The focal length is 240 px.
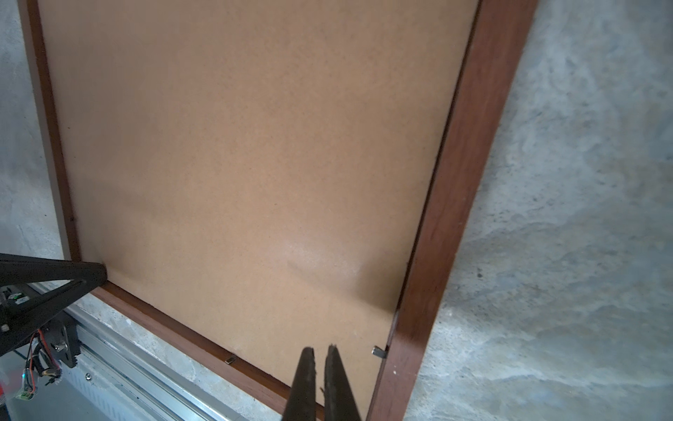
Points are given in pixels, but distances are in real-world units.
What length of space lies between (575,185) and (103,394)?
49.3 cm

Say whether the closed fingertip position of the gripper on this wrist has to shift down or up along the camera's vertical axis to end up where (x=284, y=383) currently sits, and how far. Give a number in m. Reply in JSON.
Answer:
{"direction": "down", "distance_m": 0.053}

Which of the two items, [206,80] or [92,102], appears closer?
[206,80]

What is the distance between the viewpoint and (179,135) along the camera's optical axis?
0.517ft

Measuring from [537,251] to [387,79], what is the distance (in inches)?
3.67

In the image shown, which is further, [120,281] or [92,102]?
[120,281]

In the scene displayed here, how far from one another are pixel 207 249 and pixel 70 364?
1.087 feet

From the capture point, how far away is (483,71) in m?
0.084

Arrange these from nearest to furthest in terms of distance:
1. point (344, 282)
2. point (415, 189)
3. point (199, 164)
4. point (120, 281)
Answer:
point (415, 189), point (344, 282), point (199, 164), point (120, 281)

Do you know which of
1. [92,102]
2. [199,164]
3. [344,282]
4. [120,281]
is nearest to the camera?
[344,282]

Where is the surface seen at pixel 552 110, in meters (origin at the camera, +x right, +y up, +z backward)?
(0.084, 0.040, -0.087)

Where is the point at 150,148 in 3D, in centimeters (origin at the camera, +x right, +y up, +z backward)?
(-12.8, 5.3, -17.2)

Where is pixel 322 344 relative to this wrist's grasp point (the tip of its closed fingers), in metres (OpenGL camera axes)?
(-0.001, -0.019, -0.053)

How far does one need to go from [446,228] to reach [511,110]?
0.160 ft

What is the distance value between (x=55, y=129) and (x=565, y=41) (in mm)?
362

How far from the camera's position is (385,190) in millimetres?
115

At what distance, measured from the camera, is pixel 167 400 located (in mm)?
247

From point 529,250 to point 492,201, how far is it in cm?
2.4

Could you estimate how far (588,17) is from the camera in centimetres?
7.9

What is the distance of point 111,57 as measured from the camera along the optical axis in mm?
169

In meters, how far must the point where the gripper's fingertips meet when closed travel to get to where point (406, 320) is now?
0.046

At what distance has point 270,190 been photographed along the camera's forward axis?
13.8 cm

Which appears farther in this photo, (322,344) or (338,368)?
(322,344)

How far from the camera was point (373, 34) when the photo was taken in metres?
0.103

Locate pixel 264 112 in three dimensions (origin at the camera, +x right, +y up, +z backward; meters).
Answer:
(-0.034, 0.059, -0.130)

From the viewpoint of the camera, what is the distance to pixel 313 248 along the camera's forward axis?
5.30 inches

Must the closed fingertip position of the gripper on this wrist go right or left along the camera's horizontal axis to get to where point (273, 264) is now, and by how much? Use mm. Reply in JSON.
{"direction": "left", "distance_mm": 32}
